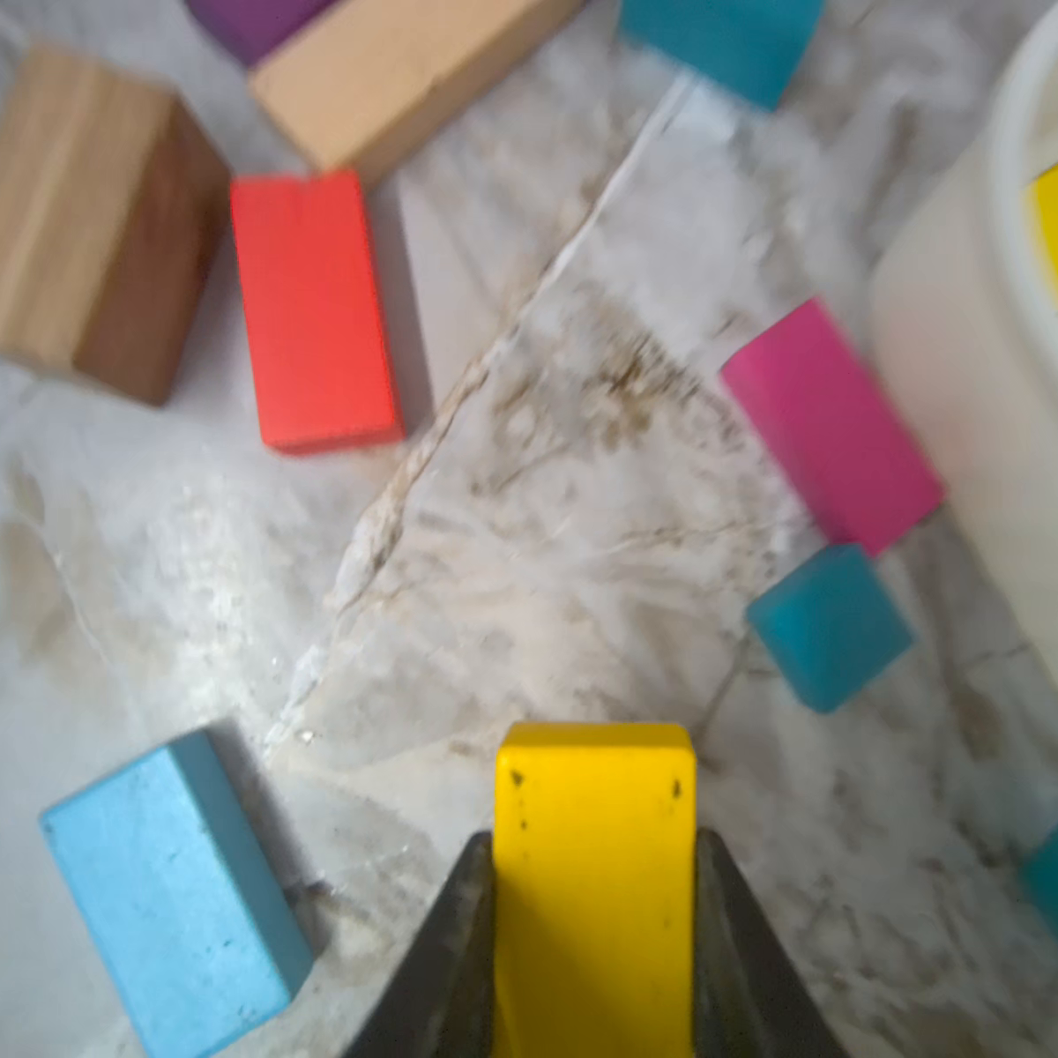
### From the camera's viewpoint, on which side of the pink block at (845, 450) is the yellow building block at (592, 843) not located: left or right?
right

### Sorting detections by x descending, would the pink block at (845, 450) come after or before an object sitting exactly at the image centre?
before

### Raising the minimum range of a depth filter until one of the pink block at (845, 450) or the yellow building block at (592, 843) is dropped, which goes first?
the yellow building block

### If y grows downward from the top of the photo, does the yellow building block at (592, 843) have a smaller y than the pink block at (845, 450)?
no

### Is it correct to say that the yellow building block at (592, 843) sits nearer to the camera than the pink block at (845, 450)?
yes

